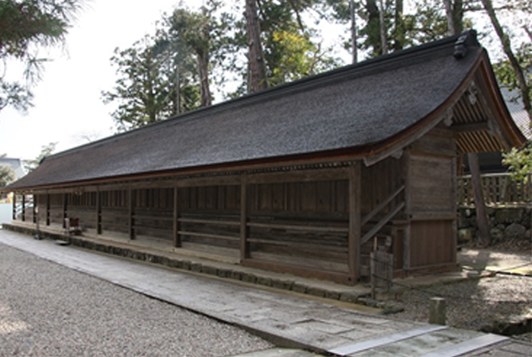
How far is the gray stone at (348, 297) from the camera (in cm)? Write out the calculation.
Opposite edges: (340, 295), (357, 298)
Actual span ≈ 26.0 cm
Apparent span = √((357 - 340)² + (298 - 295)²) = 17 px
Focal length ≈ 470 px
Depth = focal length · actual span / apparent span = 470 · 26.0 / 17 = 718.8 cm
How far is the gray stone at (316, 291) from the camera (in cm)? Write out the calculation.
Opposite edges: (305, 289), (325, 293)
Actual span ≈ 32.4 cm
Apparent span = √((325 - 305)² + (293 - 289)²) = 20 px
Depth = focal length · actual span / apparent span = 470 · 32.4 / 20 = 761.4 cm
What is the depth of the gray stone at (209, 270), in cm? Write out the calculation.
Opposite edges: (201, 268), (218, 272)
Actual span ≈ 38.4 cm
Apparent span = √((218 - 201)² + (272 - 268)²) = 17 px
Depth = focal length · actual span / apparent span = 470 · 38.4 / 17 = 1061.6 cm
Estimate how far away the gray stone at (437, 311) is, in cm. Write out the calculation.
Opposite edges: (438, 296), (437, 324)
Actual span ≈ 34.0 cm
Apparent span = √((438 - 437)² + (324 - 296)²) = 28 px
Depth = focal length · actual span / apparent span = 470 · 34.0 / 28 = 570.7 cm
